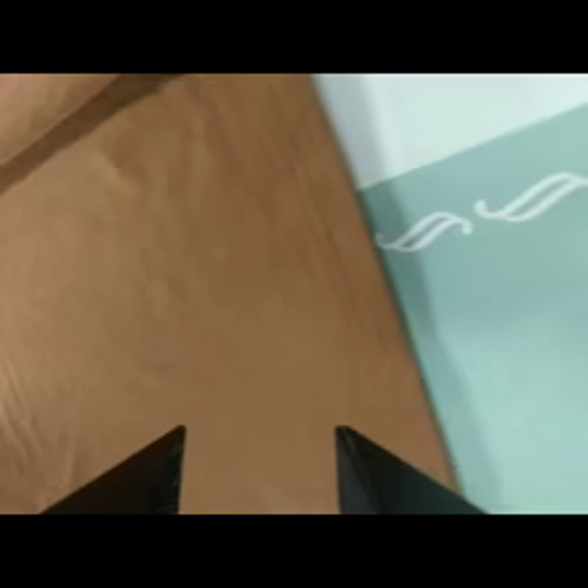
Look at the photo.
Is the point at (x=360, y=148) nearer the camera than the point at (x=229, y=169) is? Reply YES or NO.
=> YES
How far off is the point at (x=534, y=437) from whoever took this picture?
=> 19.0 centimetres
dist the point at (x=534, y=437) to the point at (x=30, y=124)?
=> 26.9 centimetres
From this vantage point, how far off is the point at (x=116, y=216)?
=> 28.6 centimetres
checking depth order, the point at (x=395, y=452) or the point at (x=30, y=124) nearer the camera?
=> the point at (x=395, y=452)
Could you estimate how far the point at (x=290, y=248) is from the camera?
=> 22.6 centimetres
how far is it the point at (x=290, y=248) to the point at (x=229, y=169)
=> 3.9 centimetres
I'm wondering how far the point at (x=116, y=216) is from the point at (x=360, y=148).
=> 13.6 centimetres
